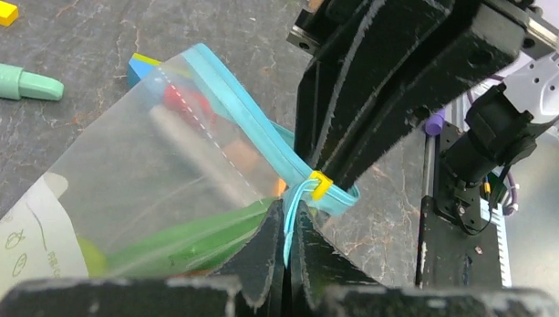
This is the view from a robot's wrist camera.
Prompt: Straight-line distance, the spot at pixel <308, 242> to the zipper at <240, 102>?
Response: 91 mm

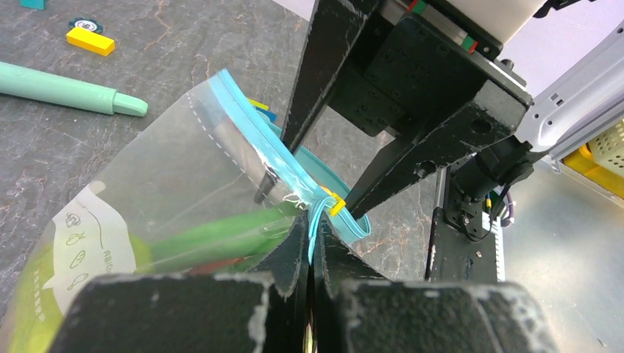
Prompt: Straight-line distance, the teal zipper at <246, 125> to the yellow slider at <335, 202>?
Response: 63 mm

